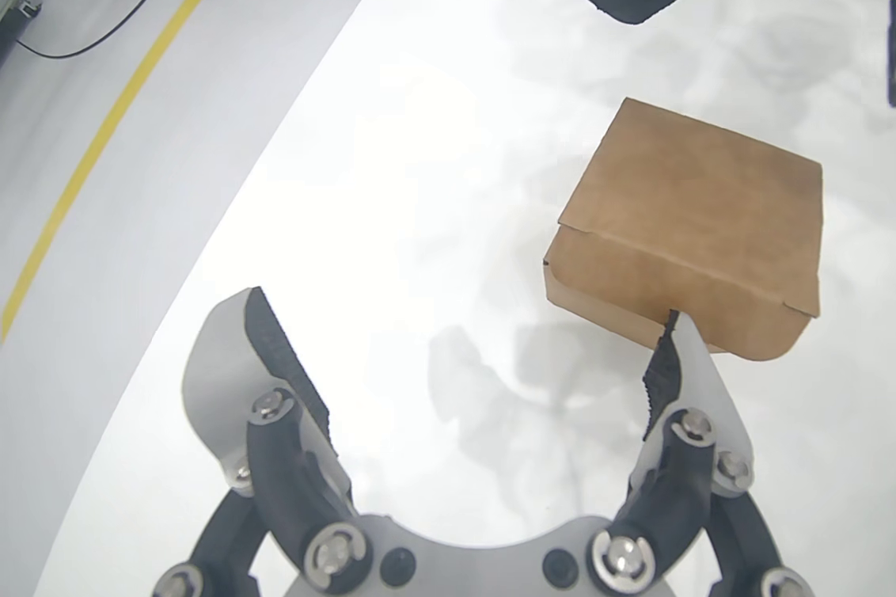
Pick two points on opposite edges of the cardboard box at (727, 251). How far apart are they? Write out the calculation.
True span ≈ 8.3 cm
Opposite edges: (571, 197), (817, 283)
Span in pixels = sqrt((817 - 571)^2 + (283 - 197)^2) = 261 px
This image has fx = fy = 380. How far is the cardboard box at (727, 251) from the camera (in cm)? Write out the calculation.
Distance = focal length * true span / span in pixels = 380 * 8.3 / 261 = 12.1 cm
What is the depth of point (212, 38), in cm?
124.3
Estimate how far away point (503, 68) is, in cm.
26.6
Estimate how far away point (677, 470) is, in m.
0.07
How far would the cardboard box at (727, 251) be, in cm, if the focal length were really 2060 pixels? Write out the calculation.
Distance = focal length * true span / span in pixels = 2060 * 8.3 / 261 = 65.5 cm
